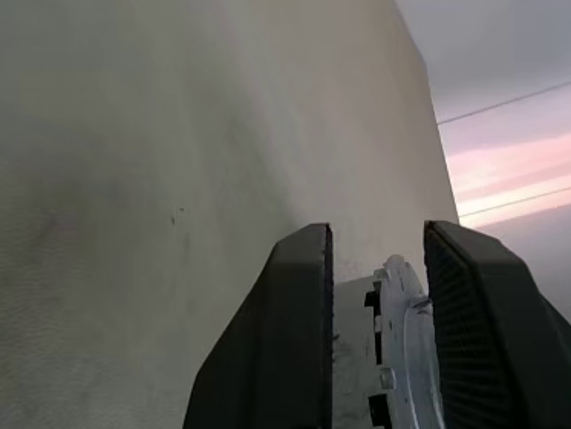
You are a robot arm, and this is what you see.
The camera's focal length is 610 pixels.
Distance from camera: which is greater, point <487, 426> or point <273, 157>?
[A] point <273, 157>
[B] point <487, 426>
A
What's the distance between point <306, 294> and point <273, 157>?
[A] 75 millimeters
[B] 158 millimeters
B
Tell me the distance from the camera to point <9, 359>.
[A] 100 millimeters
[B] 143 millimeters
A
For this image, determine the depth of point <306, 294>.
[A] 75 millimeters
[B] 48 millimeters
[C] 115 millimeters
[D] 178 millimeters
A
Depth estimate for point <114, 336>, please.
[A] 273 millimeters
[B] 183 millimeters
[C] 122 millimeters
C
Please report the distance between the lens and point <58, 394>.
[A] 107 millimeters
[B] 199 millimeters
A
